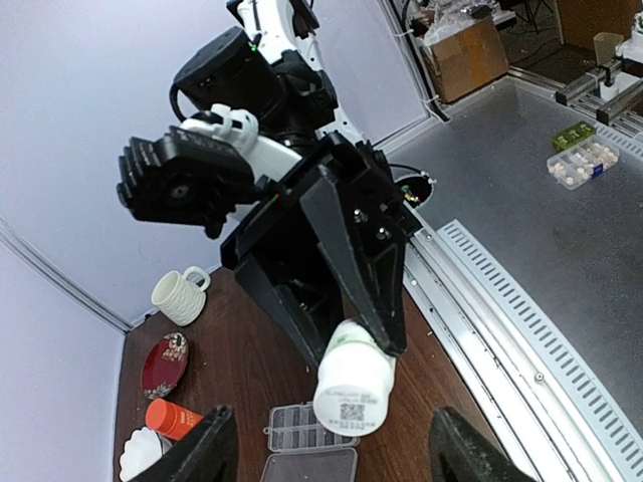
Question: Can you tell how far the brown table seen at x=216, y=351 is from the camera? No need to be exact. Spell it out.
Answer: twenty-three inches

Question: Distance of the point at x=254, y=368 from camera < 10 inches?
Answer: no

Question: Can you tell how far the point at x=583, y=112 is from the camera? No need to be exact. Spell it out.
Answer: twenty inches

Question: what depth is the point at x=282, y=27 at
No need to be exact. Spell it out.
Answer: twelve inches

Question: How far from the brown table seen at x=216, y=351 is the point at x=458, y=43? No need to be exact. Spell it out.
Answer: thirty-three inches

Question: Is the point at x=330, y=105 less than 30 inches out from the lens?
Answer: yes

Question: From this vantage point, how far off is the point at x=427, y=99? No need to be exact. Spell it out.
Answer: twenty-eight inches

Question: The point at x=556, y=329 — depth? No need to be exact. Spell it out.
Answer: thirteen inches

